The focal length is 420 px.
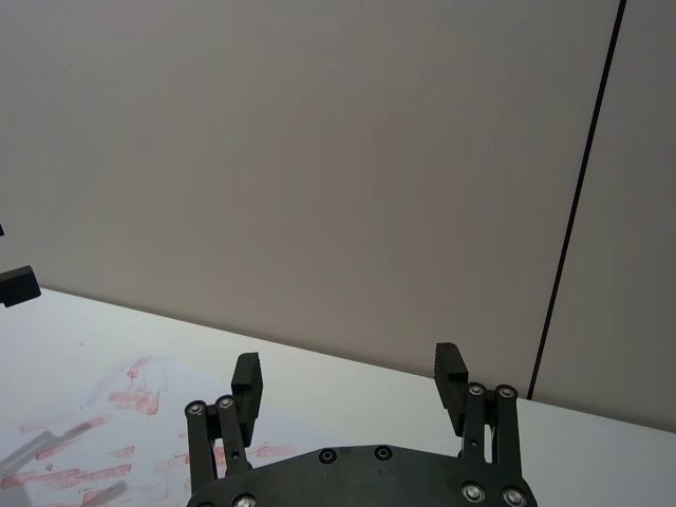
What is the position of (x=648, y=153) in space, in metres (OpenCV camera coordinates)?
(0.266, -0.087, 0.355)

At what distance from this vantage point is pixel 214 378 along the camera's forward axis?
448mm

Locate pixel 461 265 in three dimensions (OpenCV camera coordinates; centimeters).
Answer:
(12.7, 1.2, 43.5)

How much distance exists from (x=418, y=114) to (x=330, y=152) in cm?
9.8

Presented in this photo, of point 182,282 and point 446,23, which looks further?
point 182,282

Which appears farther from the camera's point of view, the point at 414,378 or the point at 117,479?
the point at 414,378

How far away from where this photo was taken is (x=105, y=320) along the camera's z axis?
54.2 cm

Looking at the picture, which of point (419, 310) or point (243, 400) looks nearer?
point (243, 400)

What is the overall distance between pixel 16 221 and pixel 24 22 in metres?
0.271

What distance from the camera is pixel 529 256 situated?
0.412 metres

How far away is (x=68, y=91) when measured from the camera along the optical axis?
496 mm

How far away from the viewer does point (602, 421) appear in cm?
41.9

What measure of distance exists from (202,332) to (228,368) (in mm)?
86

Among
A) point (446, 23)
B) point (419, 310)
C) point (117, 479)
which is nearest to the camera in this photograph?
point (117, 479)

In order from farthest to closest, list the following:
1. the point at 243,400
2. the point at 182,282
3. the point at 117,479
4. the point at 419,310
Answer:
the point at 182,282 → the point at 419,310 → the point at 117,479 → the point at 243,400

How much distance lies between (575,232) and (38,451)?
517mm

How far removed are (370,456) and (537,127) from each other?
1.184 feet

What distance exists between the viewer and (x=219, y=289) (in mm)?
534

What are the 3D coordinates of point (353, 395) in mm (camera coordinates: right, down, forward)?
(14, 149, 437)

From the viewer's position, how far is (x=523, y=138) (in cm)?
38.0

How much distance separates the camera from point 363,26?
38.4 centimetres

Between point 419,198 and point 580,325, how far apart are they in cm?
20.9

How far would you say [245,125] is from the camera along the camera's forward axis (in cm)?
45.2
